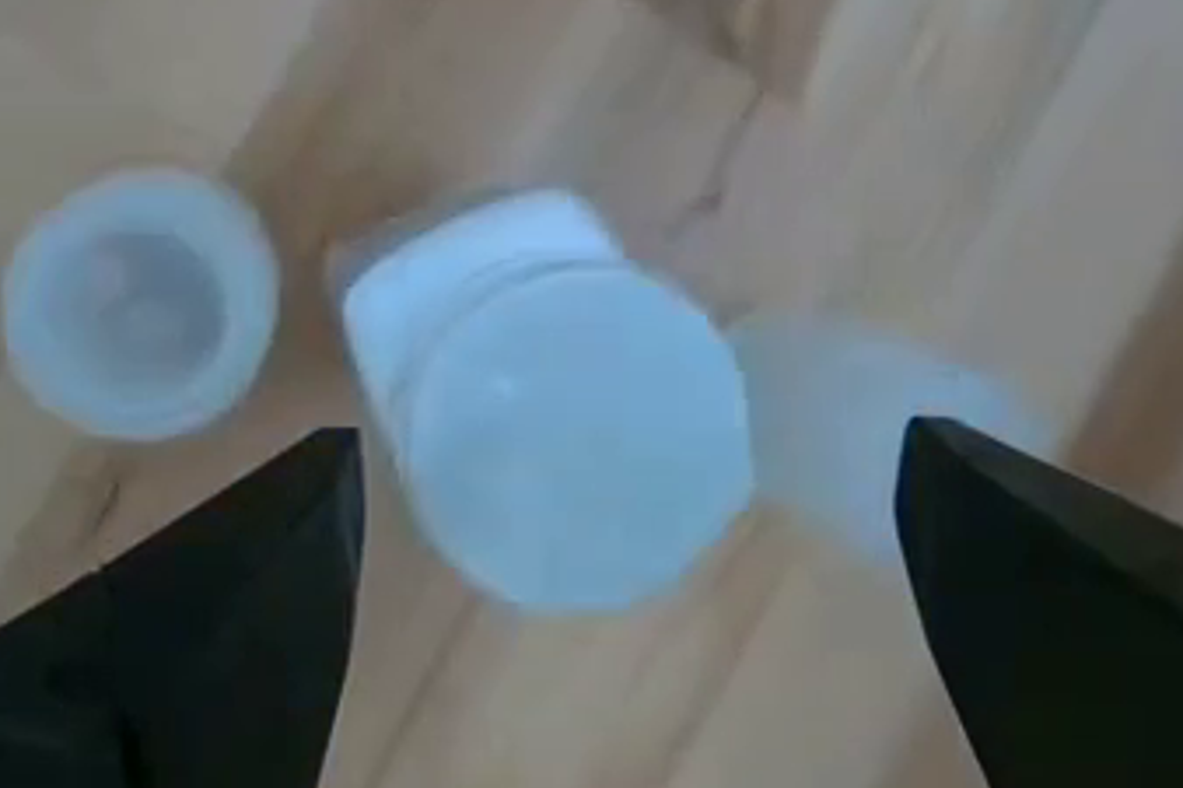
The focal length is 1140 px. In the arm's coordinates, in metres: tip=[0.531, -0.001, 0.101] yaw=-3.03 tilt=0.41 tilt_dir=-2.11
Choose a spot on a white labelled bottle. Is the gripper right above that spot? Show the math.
White labelled bottle: pixel (547, 432)
Spot straight below the gripper: (578, 442)
Error right in the image ≈ -0.003 m
Error up in the image ≈ 0.001 m
Image right, in the arm's axes = (cos(yaw), sin(yaw)) = (cos(-3.03), sin(-3.03)) = (-0.994, -0.111)
Image up, in the arm's axes = (-sin(yaw), cos(yaw)) = (0.111, -0.994)
Move = error right · image right + error up · image up = -0.003 · (-0.994, -0.111) + 0.001 · (0.111, -0.994) = (0.003, -0.001) m
Target = tip + move = (0.531, -0.001) + (0.003, -0.001) = (0.534, -0.002) m
Length of the move = √(0.003² + (-0.001)²) = 0.003 m
Lined up (within 0.02 m)? 0.003 < 0.02, so yes
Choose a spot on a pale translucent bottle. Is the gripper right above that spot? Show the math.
Pale translucent bottle: pixel (138, 299)
Spot straight below the gripper: (578, 442)
Error right in the image ≈ -0.048 m
Error up in the image ≈ 0.015 m
Image right, in the arm's axes = (cos(yaw), sin(yaw)) = (cos(-3.03), sin(-3.03)) = (-0.994, -0.111)
Image up, in the arm's axes = (-sin(yaw), cos(yaw)) = (0.111, -0.994)
Move = error right · image right + error up · image up = -0.048 · (-0.994, -0.111) + 0.015 · (0.111, -0.994) = (0.049, -0.010) m
Target = tip + move = (0.531, -0.001) + (0.049, -0.010) = (0.580, -0.011) m
Length of the move = √(0.049² + (-0.010)²) = 0.050 m
Lined up (within 0.02 m)? 0.050 ≥ 0.02, so no
